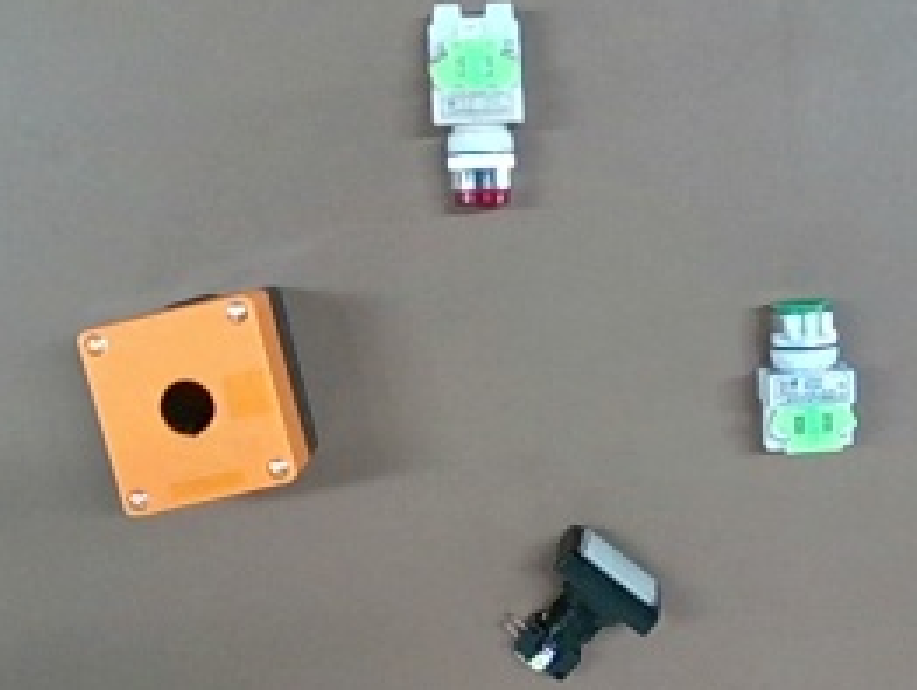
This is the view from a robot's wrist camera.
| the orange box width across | 0.08 m |
